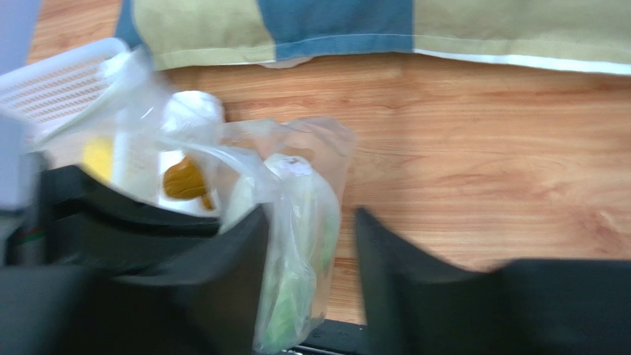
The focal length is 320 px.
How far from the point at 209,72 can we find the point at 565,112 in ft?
1.505

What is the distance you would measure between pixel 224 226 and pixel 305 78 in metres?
0.278

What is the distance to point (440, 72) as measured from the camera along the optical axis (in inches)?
14.57

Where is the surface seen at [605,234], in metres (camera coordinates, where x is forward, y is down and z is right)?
(0.290, 0.054, 0.270)

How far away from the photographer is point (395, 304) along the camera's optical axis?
7.4cm

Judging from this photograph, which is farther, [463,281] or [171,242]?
[171,242]

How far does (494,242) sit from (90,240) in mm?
335

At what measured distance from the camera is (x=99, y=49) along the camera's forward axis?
0.419m

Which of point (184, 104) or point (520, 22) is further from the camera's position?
point (184, 104)

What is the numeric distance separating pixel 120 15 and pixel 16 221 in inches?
16.28

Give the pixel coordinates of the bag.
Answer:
(296, 244)

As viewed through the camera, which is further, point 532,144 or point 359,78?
point 359,78

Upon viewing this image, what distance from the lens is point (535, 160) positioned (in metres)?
0.320

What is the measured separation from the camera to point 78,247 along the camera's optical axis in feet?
0.421

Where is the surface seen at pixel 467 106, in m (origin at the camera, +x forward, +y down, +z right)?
(0.353, -0.078, 0.174)

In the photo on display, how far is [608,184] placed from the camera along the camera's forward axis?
29.7 cm

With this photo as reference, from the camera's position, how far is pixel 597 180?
30.0 centimetres

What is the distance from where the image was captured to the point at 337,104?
406mm
